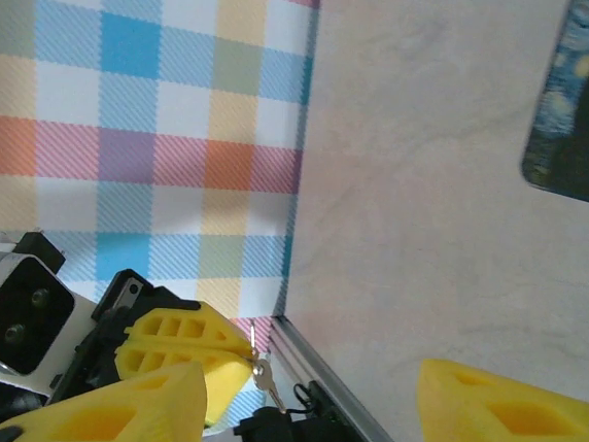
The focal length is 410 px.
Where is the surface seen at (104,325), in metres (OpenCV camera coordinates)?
(-0.100, 0.055, 0.213)

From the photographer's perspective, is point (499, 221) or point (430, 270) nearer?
point (499, 221)

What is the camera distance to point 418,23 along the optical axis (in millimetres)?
455

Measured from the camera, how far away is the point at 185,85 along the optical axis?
0.702m

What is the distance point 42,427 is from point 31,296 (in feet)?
0.452

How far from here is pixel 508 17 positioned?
1.133 feet

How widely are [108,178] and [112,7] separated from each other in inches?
10.55

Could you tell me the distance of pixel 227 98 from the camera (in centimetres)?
73.3

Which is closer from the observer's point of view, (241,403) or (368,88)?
(368,88)

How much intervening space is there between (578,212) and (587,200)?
89 millimetres

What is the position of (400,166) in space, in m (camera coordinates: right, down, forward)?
(0.125, -0.064, 0.476)

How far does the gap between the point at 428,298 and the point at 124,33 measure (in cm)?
60.8

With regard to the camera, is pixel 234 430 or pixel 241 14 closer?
pixel 234 430

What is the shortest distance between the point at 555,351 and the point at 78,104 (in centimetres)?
70.2

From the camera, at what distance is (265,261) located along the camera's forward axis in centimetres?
82.7

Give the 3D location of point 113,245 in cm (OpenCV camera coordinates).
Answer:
(-31.4, 4.3, 70.8)

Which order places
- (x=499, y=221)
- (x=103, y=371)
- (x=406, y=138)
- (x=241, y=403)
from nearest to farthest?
1. (x=103, y=371)
2. (x=499, y=221)
3. (x=406, y=138)
4. (x=241, y=403)

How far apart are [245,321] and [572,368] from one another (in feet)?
2.092

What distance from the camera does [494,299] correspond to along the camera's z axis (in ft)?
1.136

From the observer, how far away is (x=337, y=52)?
630mm

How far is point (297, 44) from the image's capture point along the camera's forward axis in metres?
0.764

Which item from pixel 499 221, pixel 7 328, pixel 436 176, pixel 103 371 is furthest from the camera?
pixel 436 176

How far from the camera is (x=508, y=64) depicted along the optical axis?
0.344 meters
